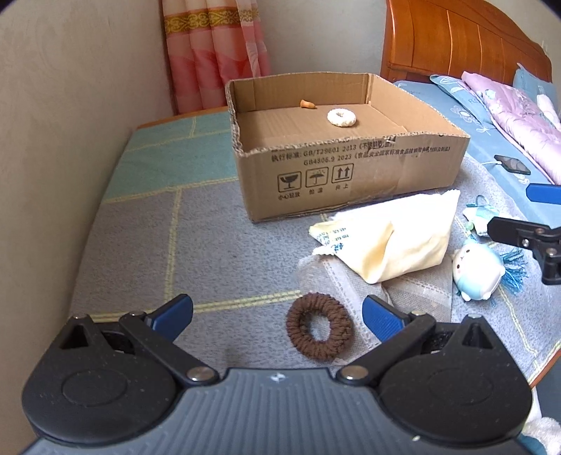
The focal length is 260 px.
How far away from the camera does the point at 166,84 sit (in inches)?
25.18

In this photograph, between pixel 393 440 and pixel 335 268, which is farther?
pixel 335 268

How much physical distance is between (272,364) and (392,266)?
10.4cm

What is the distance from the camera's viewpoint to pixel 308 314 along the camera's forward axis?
178 millimetres

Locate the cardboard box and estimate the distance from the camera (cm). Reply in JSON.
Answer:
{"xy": [351, 175], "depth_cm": 22.3}

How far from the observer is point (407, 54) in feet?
2.85

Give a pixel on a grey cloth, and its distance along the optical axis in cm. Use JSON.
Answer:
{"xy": [403, 287], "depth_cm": 17.8}

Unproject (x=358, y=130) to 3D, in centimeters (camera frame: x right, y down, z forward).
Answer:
(11.4, -14.8, 33.4)

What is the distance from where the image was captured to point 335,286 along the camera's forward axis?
17.9 centimetres

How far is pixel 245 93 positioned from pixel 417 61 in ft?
3.47

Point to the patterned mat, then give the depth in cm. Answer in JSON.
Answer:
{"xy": [140, 252], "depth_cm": 22.6}

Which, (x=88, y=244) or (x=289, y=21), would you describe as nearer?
(x=88, y=244)

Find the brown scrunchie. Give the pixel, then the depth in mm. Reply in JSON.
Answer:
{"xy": [319, 327], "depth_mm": 175}

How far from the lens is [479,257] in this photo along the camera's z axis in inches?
6.39

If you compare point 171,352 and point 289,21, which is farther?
point 289,21

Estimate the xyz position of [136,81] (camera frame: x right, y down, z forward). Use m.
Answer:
(-0.294, -0.324, 0.419)

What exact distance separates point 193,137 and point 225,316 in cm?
28.9

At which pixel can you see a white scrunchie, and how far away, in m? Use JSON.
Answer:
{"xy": [341, 117], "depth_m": 0.337}

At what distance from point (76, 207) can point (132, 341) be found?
25.4 centimetres

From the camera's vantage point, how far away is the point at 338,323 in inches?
6.10

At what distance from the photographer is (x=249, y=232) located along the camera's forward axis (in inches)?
9.38

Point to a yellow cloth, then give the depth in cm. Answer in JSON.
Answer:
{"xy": [393, 238], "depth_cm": 16.5}

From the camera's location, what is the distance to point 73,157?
0.754 ft
